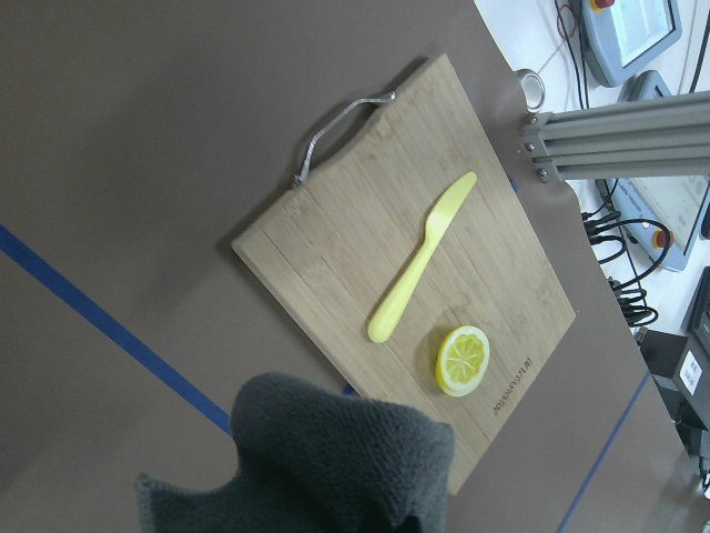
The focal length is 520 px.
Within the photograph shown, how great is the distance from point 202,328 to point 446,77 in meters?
0.270

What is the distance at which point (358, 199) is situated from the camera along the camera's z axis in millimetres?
379

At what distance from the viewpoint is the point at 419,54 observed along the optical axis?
0.410m

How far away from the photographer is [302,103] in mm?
354

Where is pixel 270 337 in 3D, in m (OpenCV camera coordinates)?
(-0.061, 0.048, 0.370)

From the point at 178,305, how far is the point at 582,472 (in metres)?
0.589

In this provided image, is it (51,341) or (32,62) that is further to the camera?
(51,341)

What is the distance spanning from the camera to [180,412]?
341mm

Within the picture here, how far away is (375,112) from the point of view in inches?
14.95

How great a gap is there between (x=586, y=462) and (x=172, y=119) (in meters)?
0.651

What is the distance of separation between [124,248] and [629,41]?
2.461ft

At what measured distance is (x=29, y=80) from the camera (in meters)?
0.268

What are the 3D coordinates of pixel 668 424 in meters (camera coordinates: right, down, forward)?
(0.497, 0.246, 0.817)

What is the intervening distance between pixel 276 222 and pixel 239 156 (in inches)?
1.93

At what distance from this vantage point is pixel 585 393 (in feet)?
2.131

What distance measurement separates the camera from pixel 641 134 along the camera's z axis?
41.2cm

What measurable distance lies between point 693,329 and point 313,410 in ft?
3.671

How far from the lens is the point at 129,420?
0.322m

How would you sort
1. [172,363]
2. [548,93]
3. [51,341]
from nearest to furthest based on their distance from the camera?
1. [51,341]
2. [172,363]
3. [548,93]

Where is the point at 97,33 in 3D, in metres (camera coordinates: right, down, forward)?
(-0.142, -0.130, 0.283)

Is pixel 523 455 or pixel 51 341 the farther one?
pixel 523 455

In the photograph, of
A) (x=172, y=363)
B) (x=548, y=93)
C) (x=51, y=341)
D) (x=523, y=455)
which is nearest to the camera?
(x=51, y=341)

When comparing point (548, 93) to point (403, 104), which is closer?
point (403, 104)
